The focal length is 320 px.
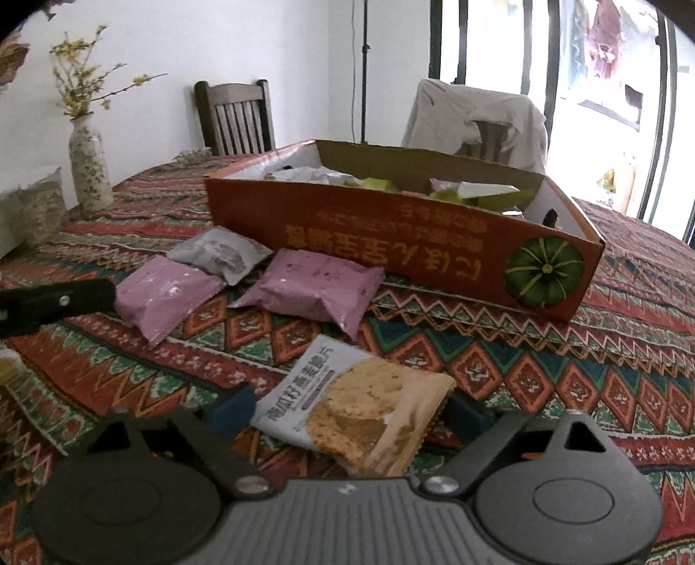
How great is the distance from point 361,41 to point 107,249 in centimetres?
171.9

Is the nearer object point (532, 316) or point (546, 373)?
point (546, 373)

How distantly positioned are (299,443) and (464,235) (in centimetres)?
16.4

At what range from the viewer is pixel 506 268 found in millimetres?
205

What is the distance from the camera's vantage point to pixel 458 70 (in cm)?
142.5

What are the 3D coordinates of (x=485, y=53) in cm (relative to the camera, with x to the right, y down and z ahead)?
(82.9, -158.3, 134.5)

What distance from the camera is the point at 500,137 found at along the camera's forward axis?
940 millimetres

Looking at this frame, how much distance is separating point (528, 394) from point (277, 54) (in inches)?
59.34

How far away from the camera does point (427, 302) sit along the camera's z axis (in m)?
0.227

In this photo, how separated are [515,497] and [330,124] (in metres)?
2.058

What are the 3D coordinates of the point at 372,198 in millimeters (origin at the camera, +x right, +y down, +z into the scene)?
(16, -78, 210)

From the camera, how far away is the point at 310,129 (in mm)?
1540

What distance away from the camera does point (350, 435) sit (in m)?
0.125

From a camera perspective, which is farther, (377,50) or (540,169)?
(377,50)

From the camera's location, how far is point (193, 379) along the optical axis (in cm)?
16.8

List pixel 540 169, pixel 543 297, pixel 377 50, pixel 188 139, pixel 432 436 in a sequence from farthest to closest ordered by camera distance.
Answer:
pixel 377 50 > pixel 540 169 > pixel 188 139 > pixel 543 297 > pixel 432 436

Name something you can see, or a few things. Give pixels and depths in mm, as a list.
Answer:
- grey-white packet (222, 254): 231 mm
- tan cracker packet (356, 400): 133 mm
- orange cardboard box (391, 235): 224 mm
- patterned tablecloth (543, 374): 171 mm

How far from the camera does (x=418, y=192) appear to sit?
41.1cm
